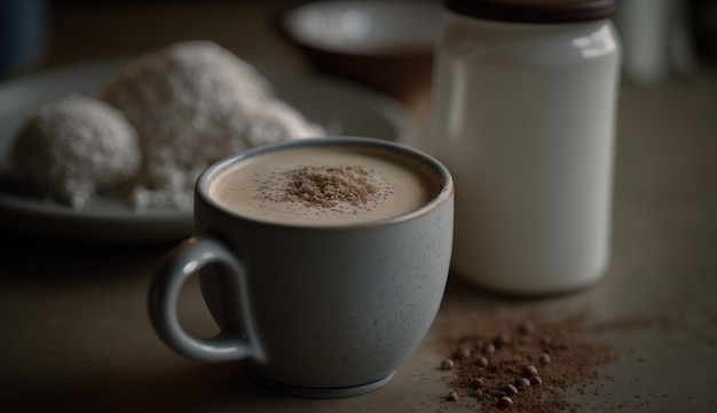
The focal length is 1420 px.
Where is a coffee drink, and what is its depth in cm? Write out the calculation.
Pixel: (327, 184)
Edges: (210, 189), (439, 182)
Apparent size = sqrt((439 - 210)^2 + (189 - 182)^2) = 229 px
Physical size: about 8.5 cm
Distance = focal length * physical size / apparent size = 1420 * 8.5 / 229 = 52.7 cm
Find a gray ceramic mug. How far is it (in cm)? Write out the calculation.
Pixel: (312, 286)
Edges: (149, 307), (447, 270)
Apparent size = sqrt((447 - 149)^2 + (307 - 270)^2) = 300 px
Physical size: about 10.5 cm
Distance = focal length * physical size / apparent size = 1420 * 10.5 / 300 = 49.7 cm
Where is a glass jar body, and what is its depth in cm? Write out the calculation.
Pixel: (527, 150)
Edges: (520, 24), (536, 292)
Apparent size = sqrt((536 - 520)^2 + (292 - 24)^2) = 268 px
Physical size: about 11.1 cm
Distance = focal length * physical size / apparent size = 1420 * 11.1 / 268 = 58.8 cm
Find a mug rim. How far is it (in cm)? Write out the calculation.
Pixel: (328, 141)
Edges: (197, 180), (451, 180)
Apparent size = 451 - 197 = 254 px
Physical size: about 9.4 cm
Distance = focal length * physical size / apparent size = 1420 * 9.4 / 254 = 52.6 cm
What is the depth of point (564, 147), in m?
0.580
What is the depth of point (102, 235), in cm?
60.8
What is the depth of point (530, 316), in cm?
59.3
